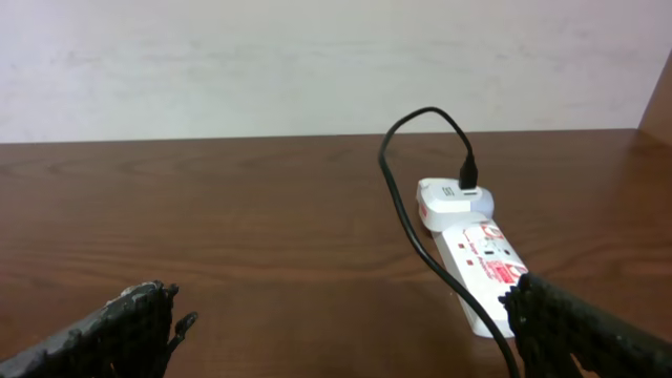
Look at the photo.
My fingers vs the white adapter: how far apart, left to right (cm)? Answer in JSON. Use signs: + is right.
=> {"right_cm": 13}
Measured only along the gripper's pointing direction, how far away from the fingertips is the white adapter (cm)? Answer in JSON.
=> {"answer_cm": 17}
